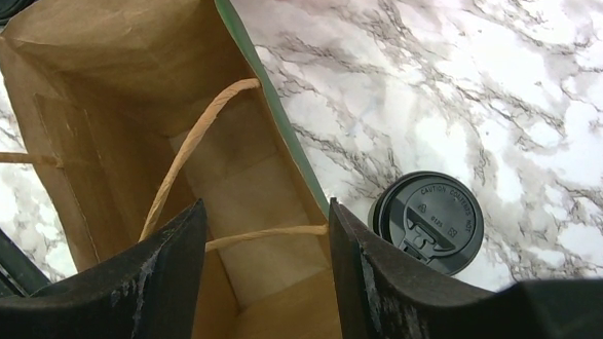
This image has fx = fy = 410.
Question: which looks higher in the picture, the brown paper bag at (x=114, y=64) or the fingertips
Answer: The brown paper bag at (x=114, y=64).

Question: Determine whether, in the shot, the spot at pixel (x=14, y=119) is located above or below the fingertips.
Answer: Above.

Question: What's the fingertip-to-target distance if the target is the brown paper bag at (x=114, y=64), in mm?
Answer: 150 mm.

